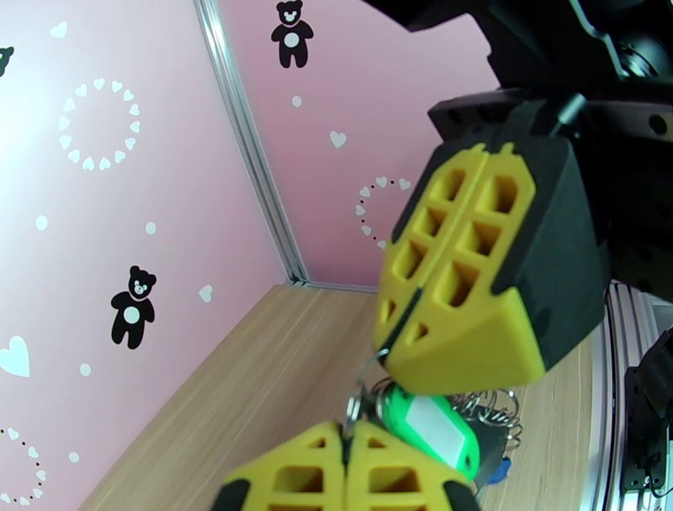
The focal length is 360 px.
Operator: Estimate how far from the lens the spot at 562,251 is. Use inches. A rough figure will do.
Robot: Approx. 3 in
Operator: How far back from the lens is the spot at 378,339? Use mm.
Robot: Approx. 91 mm
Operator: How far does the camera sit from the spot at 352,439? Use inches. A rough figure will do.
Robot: Approx. 3 in
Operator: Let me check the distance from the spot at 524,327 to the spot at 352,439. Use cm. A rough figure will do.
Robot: Approx. 5 cm
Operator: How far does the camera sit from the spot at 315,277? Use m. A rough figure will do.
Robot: Approx. 0.91 m
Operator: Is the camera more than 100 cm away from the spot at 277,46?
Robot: No
